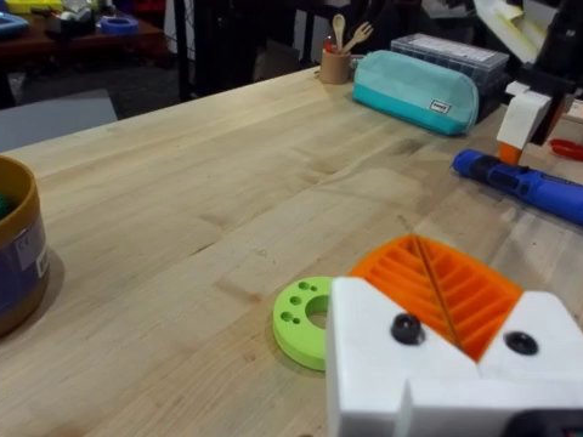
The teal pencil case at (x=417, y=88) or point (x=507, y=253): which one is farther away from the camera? The teal pencil case at (x=417, y=88).
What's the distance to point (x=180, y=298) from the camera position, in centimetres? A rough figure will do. 37 centimetres.
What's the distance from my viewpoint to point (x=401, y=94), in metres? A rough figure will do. 0.72 metres.
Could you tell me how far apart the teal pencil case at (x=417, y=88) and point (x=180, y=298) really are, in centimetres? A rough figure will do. 52 centimetres.
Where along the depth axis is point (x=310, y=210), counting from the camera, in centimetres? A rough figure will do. 49 centimetres.
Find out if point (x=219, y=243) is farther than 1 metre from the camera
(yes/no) No.
